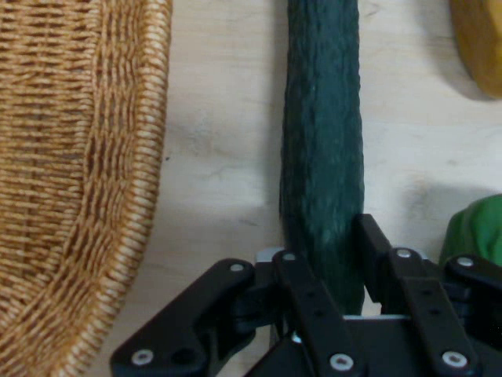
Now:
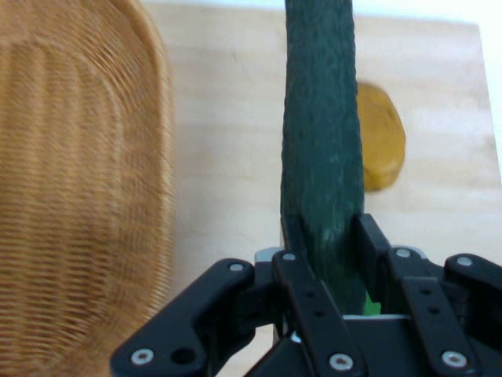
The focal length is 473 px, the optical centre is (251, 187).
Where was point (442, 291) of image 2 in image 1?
on the gripper
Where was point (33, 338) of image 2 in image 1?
out of view
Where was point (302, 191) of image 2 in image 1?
moved
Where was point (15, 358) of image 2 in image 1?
out of view
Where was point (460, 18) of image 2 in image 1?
out of view
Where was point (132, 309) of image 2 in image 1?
[99, 257]
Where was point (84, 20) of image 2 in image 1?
out of view
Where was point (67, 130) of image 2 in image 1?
out of view
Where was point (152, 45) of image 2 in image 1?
out of view
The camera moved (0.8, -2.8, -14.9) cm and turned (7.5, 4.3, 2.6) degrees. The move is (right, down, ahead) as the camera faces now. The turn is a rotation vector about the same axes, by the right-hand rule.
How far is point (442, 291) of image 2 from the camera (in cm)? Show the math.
Same point in image 1: it moves with the camera, so can't triangulate
Depth by eye ≈ 11.9 cm
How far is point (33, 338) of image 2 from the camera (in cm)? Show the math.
Same point in image 1: out of view, so can't triangulate
Depth by eye ≈ 33.8 cm
